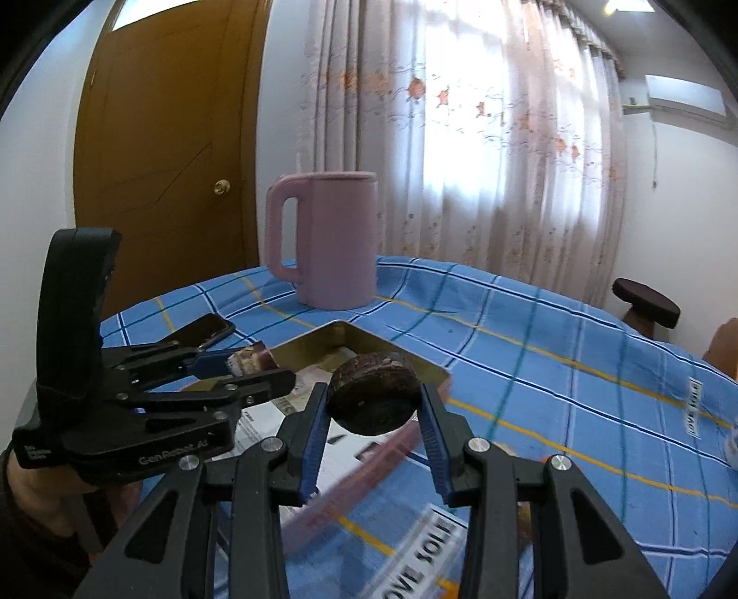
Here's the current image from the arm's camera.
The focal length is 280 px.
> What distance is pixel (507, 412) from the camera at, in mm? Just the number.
248
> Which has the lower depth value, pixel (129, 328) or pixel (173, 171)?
pixel (129, 328)
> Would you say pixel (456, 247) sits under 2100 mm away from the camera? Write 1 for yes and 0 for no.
1
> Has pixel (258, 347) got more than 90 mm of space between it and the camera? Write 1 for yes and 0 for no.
1
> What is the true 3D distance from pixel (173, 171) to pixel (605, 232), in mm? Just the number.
2592
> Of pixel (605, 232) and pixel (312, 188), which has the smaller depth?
pixel (312, 188)
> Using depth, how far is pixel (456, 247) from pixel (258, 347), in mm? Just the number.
1207
